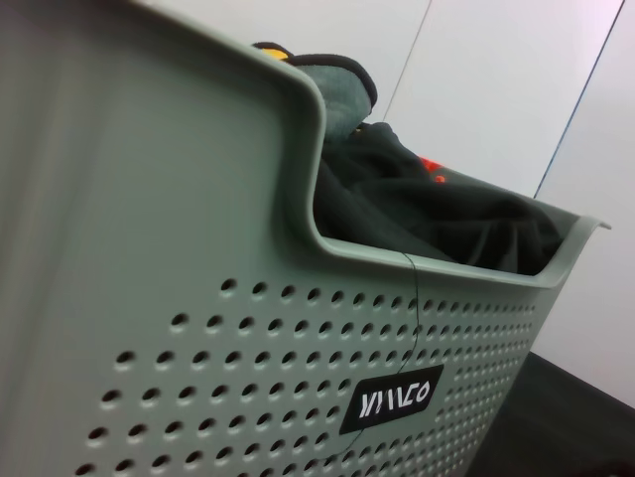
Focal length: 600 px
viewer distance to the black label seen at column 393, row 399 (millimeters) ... 227
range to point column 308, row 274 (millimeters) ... 167
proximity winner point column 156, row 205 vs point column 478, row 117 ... point column 156, row 205
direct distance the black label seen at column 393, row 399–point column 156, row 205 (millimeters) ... 135
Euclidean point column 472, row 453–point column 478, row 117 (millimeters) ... 450
